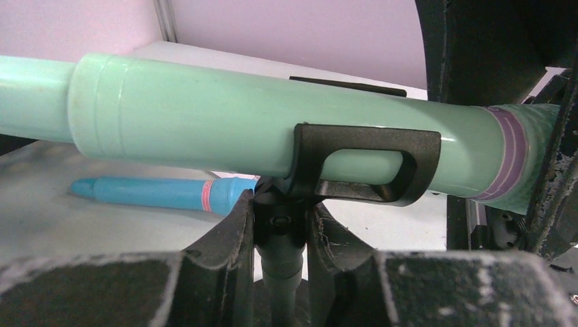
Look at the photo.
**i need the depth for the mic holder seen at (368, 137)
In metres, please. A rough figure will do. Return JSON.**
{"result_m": 0.09}

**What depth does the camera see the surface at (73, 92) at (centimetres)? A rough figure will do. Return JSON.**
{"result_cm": 8}

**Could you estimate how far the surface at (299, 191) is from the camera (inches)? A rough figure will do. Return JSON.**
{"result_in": 4}

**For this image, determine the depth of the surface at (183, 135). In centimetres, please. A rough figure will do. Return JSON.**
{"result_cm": 9}

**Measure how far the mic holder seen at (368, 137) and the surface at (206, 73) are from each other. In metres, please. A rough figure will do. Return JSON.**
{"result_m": 0.05}

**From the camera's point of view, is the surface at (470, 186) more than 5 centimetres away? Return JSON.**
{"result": true}

